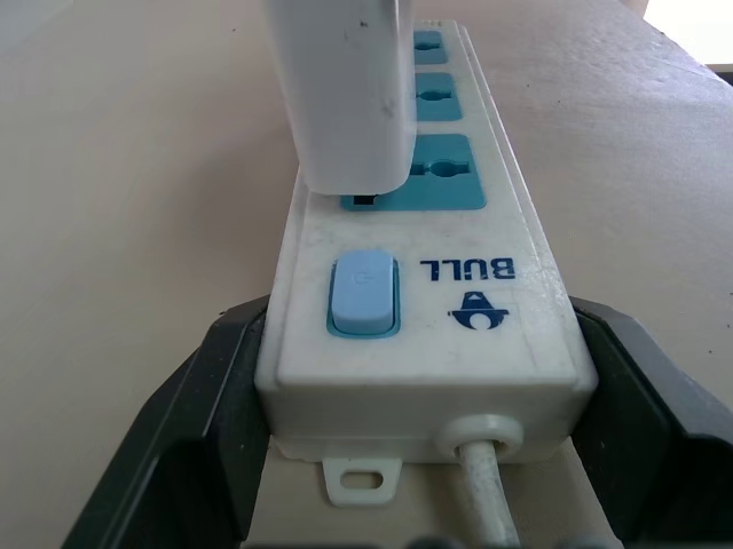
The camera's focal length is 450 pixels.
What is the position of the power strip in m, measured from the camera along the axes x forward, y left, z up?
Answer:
0.075, -0.020, -0.014
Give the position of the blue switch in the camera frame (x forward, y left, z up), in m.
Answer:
0.082, 0.001, -0.003
